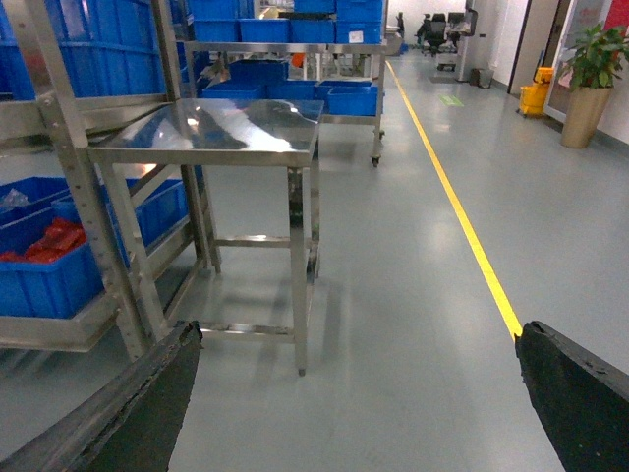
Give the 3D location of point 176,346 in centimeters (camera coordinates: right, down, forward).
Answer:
(-3.1, 2.2, 8.5)

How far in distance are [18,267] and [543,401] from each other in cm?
121.3

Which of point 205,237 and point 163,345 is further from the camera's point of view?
point 205,237

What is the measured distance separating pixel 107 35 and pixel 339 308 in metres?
1.23

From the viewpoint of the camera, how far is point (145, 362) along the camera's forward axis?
0.08 metres

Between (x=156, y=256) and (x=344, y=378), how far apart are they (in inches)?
31.71

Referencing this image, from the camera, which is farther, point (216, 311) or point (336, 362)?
point (216, 311)

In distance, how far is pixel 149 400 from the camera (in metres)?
0.07

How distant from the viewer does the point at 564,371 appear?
8.4 centimetres

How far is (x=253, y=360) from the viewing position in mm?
1390

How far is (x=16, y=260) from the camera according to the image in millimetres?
1175

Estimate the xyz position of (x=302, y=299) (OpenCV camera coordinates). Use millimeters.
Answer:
(-52, 160, 1151)

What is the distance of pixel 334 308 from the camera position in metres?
1.64

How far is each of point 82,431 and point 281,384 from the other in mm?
1314

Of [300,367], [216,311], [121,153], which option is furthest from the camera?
[216,311]

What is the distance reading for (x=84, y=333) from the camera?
1.05 m

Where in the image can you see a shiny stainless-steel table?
(220,134)

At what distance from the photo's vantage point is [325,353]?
55.94 inches
